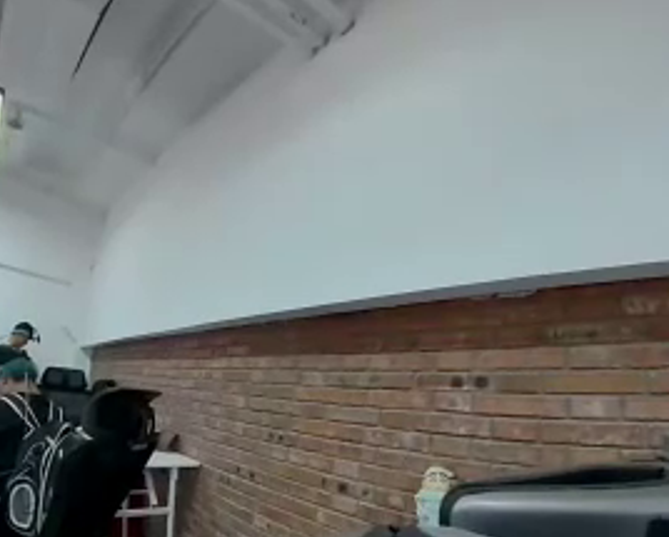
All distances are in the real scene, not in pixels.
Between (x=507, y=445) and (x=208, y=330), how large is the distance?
1.662m

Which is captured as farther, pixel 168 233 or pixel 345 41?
pixel 168 233

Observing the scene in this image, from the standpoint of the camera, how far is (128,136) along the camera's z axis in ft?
10.945

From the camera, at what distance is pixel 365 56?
157.8 centimetres

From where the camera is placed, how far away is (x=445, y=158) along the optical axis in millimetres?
1080

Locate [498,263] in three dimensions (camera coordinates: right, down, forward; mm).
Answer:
(388, -21, 856)

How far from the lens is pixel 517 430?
792mm

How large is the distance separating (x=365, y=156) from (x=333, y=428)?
0.953 metres

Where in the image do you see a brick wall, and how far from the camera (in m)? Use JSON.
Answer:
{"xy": [582, 383], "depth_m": 0.727}

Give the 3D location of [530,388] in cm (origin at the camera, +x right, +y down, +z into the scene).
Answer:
(47.7, 28.3, 80.9)

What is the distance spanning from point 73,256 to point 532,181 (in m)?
5.035

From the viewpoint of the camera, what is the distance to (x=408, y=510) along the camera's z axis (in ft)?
2.985

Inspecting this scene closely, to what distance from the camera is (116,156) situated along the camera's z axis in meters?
3.657

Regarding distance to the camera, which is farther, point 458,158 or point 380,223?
point 380,223

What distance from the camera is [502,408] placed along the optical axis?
84.0 cm

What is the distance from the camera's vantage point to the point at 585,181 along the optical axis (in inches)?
30.18

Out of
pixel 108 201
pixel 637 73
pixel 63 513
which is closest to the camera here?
pixel 637 73

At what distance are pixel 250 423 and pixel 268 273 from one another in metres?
0.647
